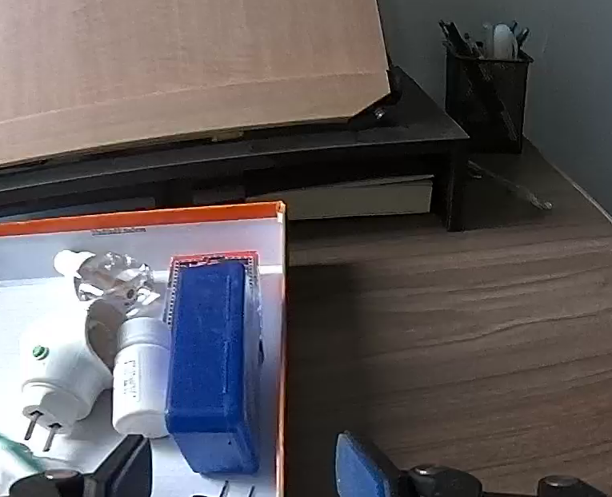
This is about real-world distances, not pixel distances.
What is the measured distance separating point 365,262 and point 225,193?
0.109 metres

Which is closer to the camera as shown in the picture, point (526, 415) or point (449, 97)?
point (526, 415)

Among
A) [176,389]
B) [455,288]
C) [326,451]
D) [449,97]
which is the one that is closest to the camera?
[176,389]

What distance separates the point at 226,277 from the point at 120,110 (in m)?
0.189

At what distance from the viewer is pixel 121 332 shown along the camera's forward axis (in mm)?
290

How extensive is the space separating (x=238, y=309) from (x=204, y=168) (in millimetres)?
156

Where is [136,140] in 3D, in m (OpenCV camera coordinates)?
(-0.115, -0.076, 0.396)

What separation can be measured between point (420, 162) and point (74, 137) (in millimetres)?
245

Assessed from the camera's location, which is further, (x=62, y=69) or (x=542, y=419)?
(x=62, y=69)

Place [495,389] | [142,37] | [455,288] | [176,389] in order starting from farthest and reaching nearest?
1. [142,37]
2. [455,288]
3. [495,389]
4. [176,389]

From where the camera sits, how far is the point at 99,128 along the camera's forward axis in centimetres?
39.4

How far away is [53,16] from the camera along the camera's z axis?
41.0 cm

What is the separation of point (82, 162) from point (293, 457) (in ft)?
0.821

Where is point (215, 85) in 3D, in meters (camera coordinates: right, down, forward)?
(-0.061, -0.113, 0.402)

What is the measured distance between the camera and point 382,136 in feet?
1.323

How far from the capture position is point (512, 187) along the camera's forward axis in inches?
19.29

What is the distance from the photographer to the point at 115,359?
0.937 ft

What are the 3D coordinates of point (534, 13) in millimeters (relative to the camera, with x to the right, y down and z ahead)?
(242, -248, 564)

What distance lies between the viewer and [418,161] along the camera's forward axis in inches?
16.77

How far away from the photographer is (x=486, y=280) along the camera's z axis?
0.386 metres

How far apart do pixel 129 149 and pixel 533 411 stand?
1.013 feet

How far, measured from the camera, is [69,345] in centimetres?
27.5

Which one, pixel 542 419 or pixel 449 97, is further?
pixel 449 97
